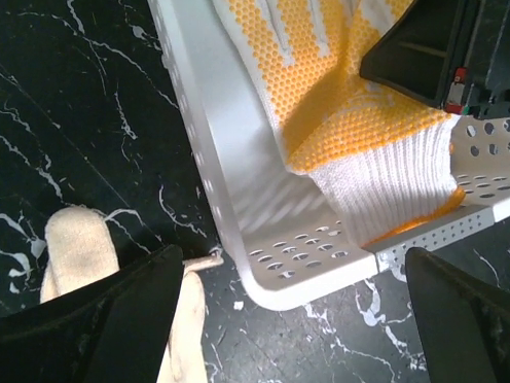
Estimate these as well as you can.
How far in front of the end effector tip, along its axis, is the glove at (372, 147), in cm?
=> 8.4 cm
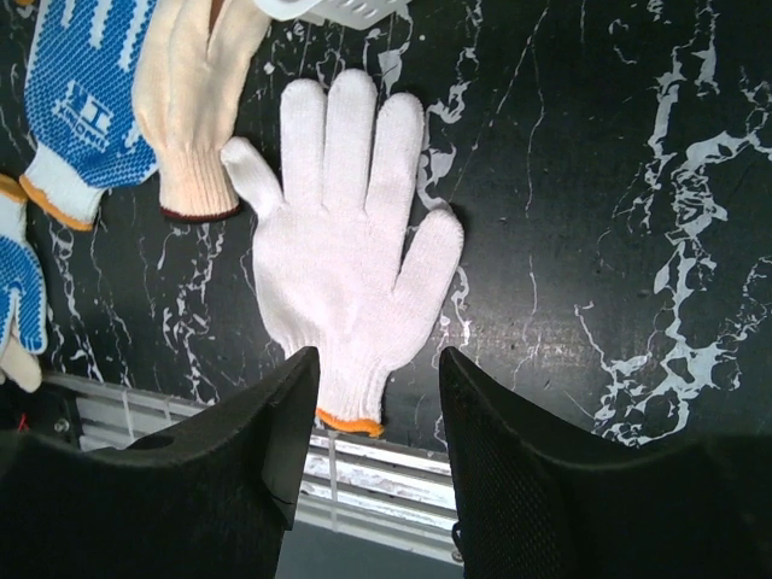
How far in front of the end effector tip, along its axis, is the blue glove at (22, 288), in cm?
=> 19.6 cm
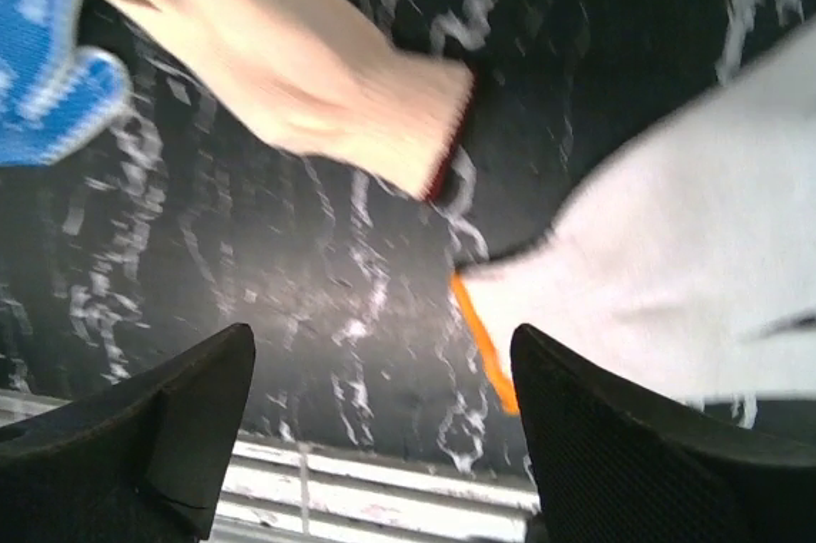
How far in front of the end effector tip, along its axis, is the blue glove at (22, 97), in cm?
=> 18.5 cm
